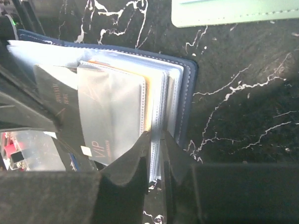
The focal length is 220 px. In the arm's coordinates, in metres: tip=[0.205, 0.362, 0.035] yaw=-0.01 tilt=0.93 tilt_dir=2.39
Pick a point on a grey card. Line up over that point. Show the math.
Grey card: pixel (97, 120)
Spot straight below the gripper: (168, 124)
Error right in the picture ≈ -0.030 m
Error up in the picture ≈ 0.007 m
Picture right, in the arm's axes = (cos(yaw), sin(yaw)) = (cos(-0.01), sin(-0.01)) = (1.000, -0.010)
Picture up, in the arm's axes = (-sin(yaw), cos(yaw)) = (0.010, 1.000)
Move = error right × picture right + error up × picture up = -0.030 × (1.000, -0.010) + 0.007 × (0.010, 1.000) = (-0.030, 0.007) m
Target = tip + move = (0.205, 0.362) + (-0.030, 0.007) = (0.175, 0.369) m
Distance to move = √((-0.030)² + 0.007²) = 0.031 m
Lined up before moving (within 0.02 m)? 0.031 ≥ 0.02, so no
